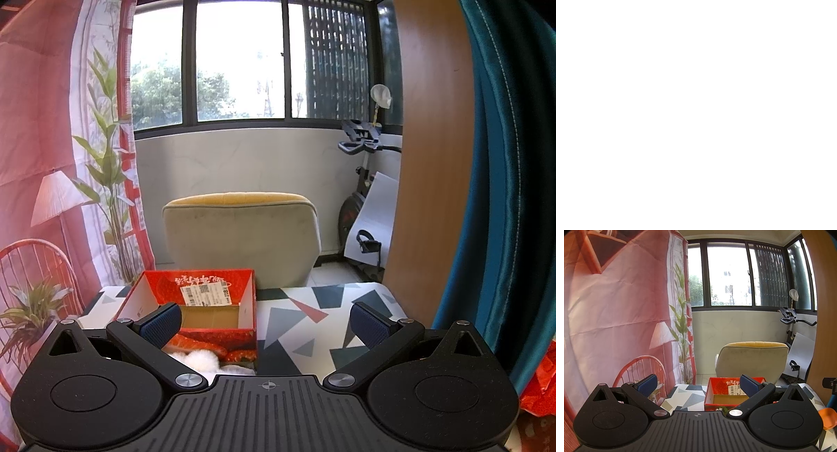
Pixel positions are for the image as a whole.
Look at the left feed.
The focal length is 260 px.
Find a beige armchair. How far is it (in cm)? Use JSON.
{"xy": [241, 237], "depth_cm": 67.1}
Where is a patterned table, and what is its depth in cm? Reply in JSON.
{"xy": [298, 319], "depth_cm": 66.6}
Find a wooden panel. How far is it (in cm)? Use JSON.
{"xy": [431, 156], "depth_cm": 53.2}
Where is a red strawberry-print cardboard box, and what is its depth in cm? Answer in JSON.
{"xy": [250, 296], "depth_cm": 58.7}
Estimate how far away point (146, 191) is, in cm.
177.0
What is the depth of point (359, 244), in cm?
124.2
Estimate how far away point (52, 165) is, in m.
0.513
